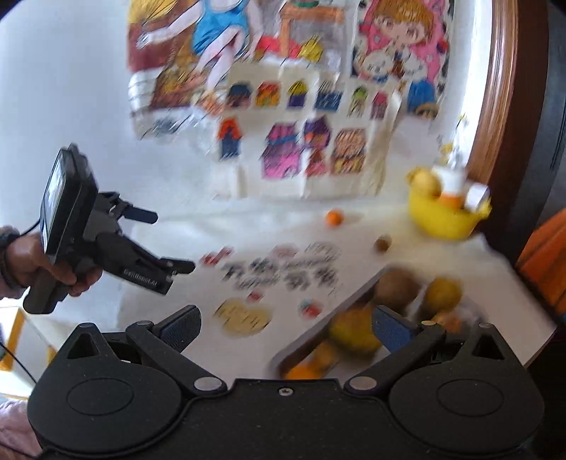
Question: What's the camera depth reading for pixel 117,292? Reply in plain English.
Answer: It's roughly 13.4 inches from the lens.

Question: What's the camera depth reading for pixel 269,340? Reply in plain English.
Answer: It's roughly 12.1 inches from the lens.

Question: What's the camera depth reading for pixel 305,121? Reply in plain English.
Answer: It's roughly 17.6 inches from the lens.

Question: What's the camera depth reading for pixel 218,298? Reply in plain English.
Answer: It's roughly 13.9 inches from the lens.

